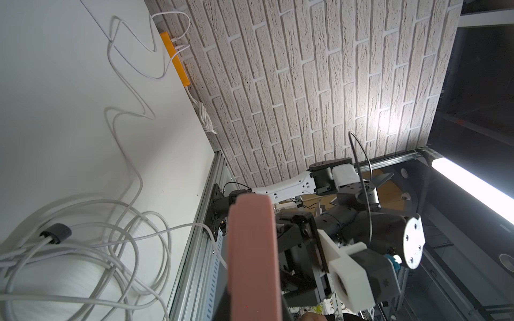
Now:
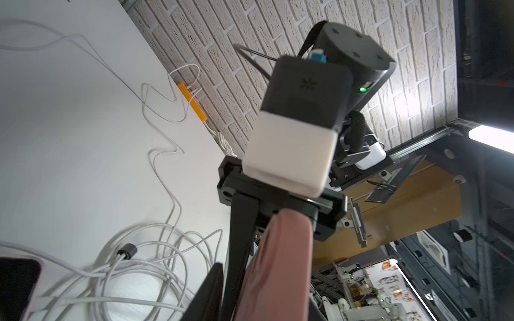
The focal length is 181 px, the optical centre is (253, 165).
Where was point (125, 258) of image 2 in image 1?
[52, 242]
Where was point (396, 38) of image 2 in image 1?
[398, 53]
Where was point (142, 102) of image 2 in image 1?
[108, 40]
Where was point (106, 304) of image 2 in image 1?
[11, 303]
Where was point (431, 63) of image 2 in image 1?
[420, 88]
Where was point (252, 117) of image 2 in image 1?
[241, 96]
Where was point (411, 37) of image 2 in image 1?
[411, 56]
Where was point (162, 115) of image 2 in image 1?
[133, 65]
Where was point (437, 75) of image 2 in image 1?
[422, 101]
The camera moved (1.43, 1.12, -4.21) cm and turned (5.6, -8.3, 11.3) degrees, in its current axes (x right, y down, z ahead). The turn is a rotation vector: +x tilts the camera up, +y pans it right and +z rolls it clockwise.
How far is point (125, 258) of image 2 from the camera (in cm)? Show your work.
Match in image 1: (52, 242)
Lens distortion: small, but non-square pixels can throw off triangulation
Depth by eye: about 24.9 cm
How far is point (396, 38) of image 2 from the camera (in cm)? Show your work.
Match in image 1: (398, 53)
Lens distortion: small, but non-square pixels can throw off triangulation
Depth by eye: about 61.7 cm
